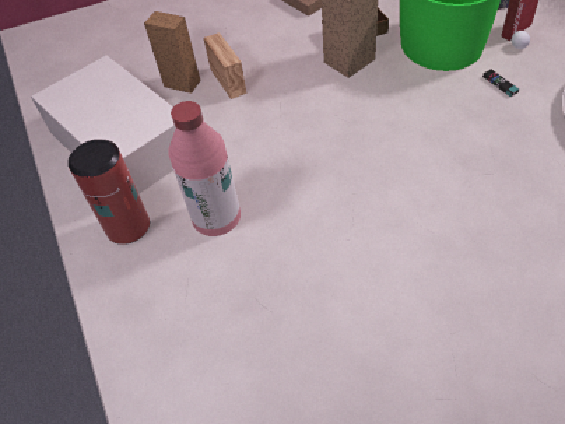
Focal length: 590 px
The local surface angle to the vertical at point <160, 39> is 0 deg.
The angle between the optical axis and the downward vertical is 37 deg.
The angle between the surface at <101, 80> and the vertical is 90 deg.
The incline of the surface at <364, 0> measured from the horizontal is 89 deg.
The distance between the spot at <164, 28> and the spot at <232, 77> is 4.4 in.
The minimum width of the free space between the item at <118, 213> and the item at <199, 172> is 1.9 in.
